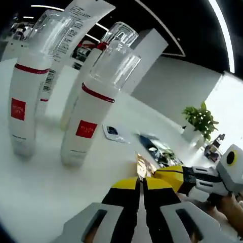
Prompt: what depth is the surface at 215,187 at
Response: 0.09 m

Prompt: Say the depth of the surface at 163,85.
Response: 2.85 m

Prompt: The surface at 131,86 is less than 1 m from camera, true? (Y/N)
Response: N

